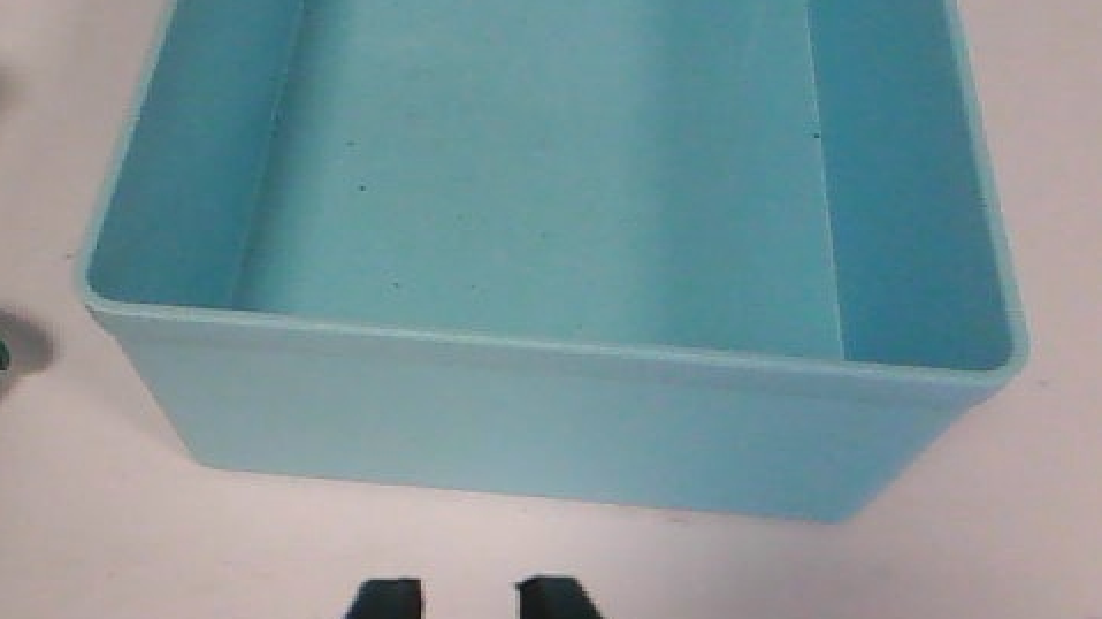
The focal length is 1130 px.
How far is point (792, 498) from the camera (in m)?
0.363
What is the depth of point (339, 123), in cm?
46.0
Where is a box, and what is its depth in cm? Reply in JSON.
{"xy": [541, 178], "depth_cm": 44.7}
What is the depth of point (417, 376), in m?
0.312
